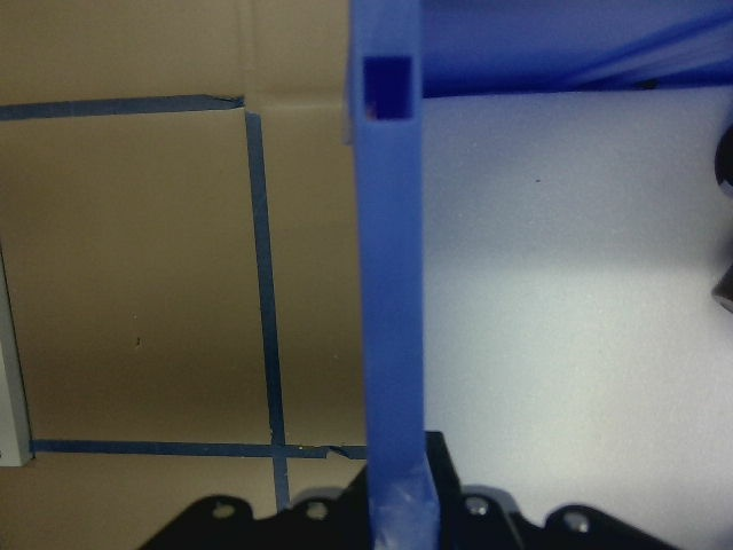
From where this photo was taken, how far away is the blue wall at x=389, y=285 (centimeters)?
That's 9.6 cm.
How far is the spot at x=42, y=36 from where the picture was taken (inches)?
13.5 in, roughly.
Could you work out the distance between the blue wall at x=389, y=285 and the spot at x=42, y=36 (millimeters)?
~366 mm
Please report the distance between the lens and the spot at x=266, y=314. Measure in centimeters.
About 36.3 cm.
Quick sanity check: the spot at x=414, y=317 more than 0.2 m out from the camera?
No.
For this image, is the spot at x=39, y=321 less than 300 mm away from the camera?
No.
